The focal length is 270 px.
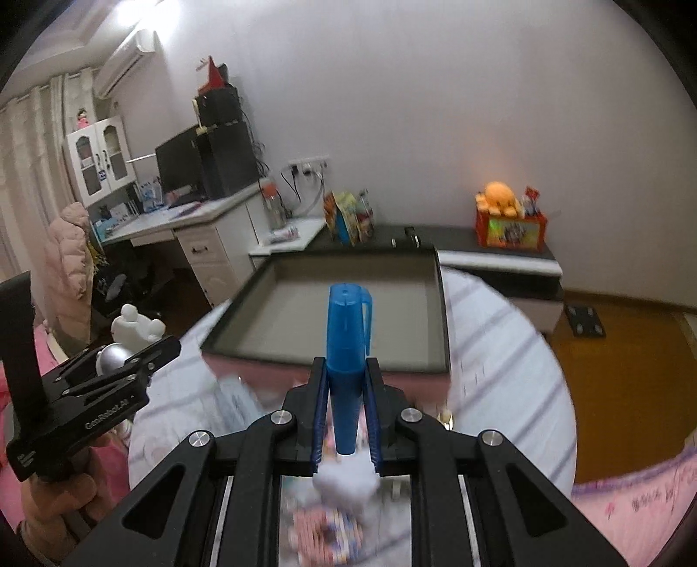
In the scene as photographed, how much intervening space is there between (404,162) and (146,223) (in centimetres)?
157.9

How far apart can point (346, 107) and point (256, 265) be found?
92.7 cm

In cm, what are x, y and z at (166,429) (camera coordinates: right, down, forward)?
(-22.0, 16.2, 25.3)

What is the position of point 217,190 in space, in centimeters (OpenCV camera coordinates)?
(-62.9, -54.3, 115.7)

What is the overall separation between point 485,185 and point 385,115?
0.581 metres

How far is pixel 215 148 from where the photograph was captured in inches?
40.31

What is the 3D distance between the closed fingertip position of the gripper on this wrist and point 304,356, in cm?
20.6

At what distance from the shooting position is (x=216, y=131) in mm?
992

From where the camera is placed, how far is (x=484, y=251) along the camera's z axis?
103.8 cm

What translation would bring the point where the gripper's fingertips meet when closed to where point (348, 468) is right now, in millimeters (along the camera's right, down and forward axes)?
(3, 93, 48)

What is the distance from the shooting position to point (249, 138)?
3.918ft

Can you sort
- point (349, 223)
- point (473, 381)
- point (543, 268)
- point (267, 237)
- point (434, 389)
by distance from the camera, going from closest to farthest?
point (434, 389) < point (473, 381) < point (543, 268) < point (349, 223) < point (267, 237)

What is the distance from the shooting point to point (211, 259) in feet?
3.868

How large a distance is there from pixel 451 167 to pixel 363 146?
0.438 metres

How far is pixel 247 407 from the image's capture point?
0.798ft

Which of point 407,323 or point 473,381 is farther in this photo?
point 407,323

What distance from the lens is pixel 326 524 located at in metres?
0.154

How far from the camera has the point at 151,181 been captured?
1669 mm

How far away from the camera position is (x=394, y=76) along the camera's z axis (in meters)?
0.894

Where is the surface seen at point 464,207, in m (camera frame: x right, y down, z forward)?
(0.605, -0.458, 1.197)

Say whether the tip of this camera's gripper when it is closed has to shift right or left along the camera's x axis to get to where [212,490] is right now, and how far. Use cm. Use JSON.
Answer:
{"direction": "left", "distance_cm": 3.5}

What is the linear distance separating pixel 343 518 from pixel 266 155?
1585 millimetres

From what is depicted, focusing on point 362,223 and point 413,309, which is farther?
point 362,223

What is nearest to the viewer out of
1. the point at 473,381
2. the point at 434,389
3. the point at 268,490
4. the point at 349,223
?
the point at 268,490

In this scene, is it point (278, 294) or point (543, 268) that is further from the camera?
point (543, 268)

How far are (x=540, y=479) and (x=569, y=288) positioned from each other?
1.759m

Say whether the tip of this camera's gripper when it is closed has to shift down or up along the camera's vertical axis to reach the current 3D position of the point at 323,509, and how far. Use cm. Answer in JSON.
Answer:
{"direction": "down", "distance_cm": 14.1}
